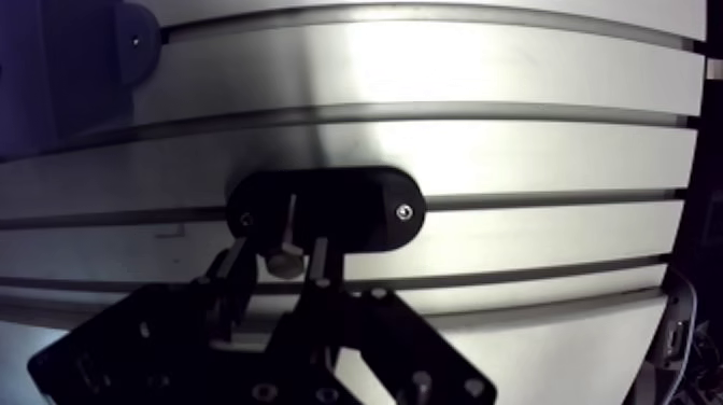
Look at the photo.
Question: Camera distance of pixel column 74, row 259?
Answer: About 23.2 centimetres.

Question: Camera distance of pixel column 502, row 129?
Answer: About 20.2 centimetres.

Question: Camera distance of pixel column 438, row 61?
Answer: About 18.8 centimetres.

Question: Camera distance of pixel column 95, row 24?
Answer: About 14.8 centimetres.

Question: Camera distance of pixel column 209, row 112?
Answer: About 19.7 centimetres.

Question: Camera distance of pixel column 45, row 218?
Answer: About 22.4 centimetres.

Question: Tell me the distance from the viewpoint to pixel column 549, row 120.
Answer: About 20.1 centimetres.

